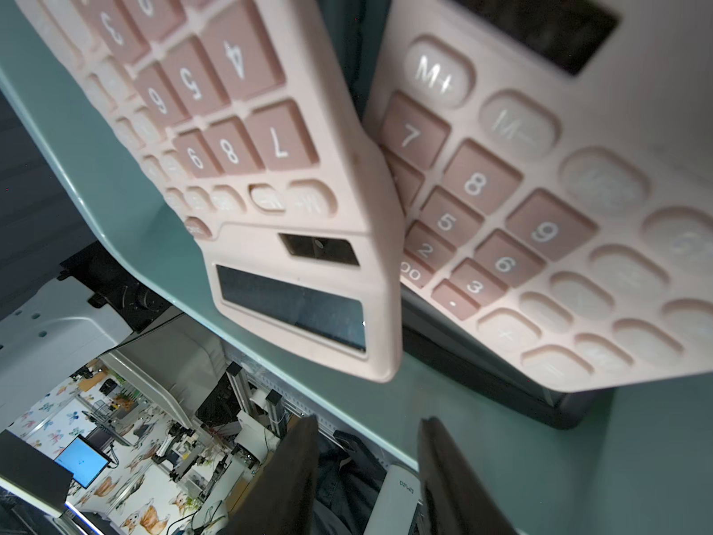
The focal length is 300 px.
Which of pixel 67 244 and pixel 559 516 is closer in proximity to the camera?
pixel 559 516

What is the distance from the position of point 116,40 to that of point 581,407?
21.0 cm

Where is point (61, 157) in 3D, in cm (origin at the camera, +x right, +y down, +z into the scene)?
(-13.3, -4.6, 14.1)

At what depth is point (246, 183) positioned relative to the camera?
0.097 m

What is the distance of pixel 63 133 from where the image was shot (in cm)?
13.8

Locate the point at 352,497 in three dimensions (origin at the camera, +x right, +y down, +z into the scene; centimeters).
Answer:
(-0.9, 56.6, 80.2)

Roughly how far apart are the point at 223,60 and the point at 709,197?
0.109m

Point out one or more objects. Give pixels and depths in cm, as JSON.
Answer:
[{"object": "pink calculator", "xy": [280, 186], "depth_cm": 8.9}]

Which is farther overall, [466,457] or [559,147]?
[466,457]

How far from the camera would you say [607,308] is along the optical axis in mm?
87

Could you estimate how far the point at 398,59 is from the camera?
0.073 meters

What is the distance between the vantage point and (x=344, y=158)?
73mm

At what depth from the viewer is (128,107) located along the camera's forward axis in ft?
0.345

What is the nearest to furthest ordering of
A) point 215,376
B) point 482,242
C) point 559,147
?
point 559,147 → point 482,242 → point 215,376

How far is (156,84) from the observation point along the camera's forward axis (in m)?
0.088

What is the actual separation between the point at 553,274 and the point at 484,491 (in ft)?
0.197

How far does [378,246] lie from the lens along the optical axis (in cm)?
8.6

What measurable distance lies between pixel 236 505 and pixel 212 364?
386mm
